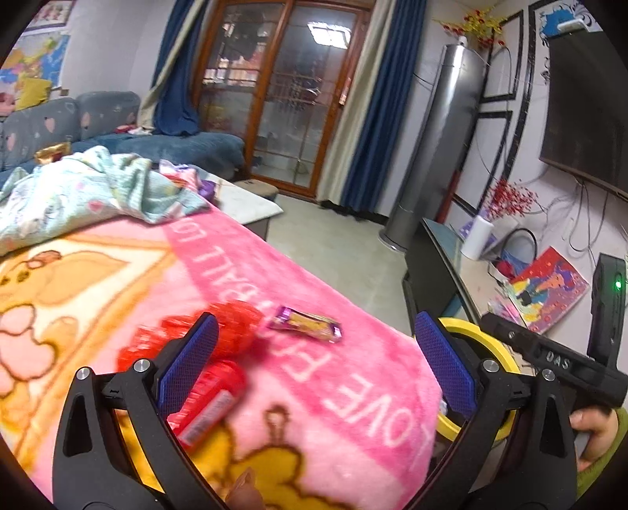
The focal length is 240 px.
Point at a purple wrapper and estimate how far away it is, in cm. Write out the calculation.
Pixel: (307, 324)
Opposite edges: (274, 317), (341, 332)
Size in pixels = √((341 - 274)² + (332 - 317)²) = 69 px
Physical size ≈ 7.6 cm
Distance from the camera = focal length × physical size / size in pixels = 240 × 7.6 / 69 = 26.4 cm
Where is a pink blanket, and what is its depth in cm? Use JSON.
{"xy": [298, 396], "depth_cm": 19.1}
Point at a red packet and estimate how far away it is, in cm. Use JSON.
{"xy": [209, 399], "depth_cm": 14.4}
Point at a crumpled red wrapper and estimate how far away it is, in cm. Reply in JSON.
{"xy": [232, 325], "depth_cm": 18.2}
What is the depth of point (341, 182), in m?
2.033
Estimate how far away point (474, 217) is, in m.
1.374
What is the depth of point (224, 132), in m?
2.297
